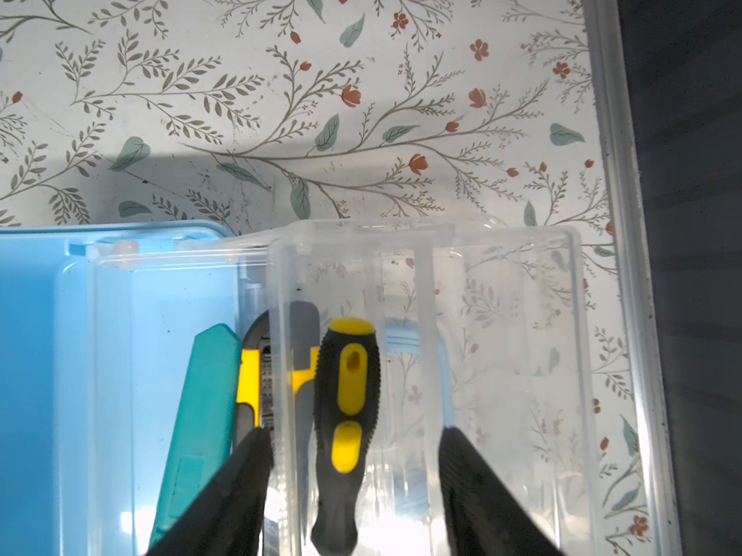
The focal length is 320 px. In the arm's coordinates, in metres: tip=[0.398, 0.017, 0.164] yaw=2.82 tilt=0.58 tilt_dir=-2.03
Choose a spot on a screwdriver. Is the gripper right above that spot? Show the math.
Screwdriver: at (348, 376)
Spot straight below the gripper: (347, 420)
Offset right in the image ≈ 0.000 m
Offset up in the image ≈ 0.015 m
Image right, in the arm's axes = (cos(yaw), sin(yaw)) = (cos(2.82), sin(2.82)) = (-0.949, 0.316)
Image up, in the arm's axes = (-sin(yaw), cos(yaw)) = (-0.316, -0.949)
Move = offset right × image right + offset up × image up = 0.000 × (-0.949, 0.316) + 0.015 × (-0.316, -0.949) = (-0.005, -0.014) m
Target = tip + move = (0.398, 0.017) + (-0.005, -0.014) = (0.393, 0.003) m
Distance to move = √((-0.005)² + (-0.014)²) = 0.015 m
Lined up (within 0.02 m)? 0.015 < 0.02, so yes
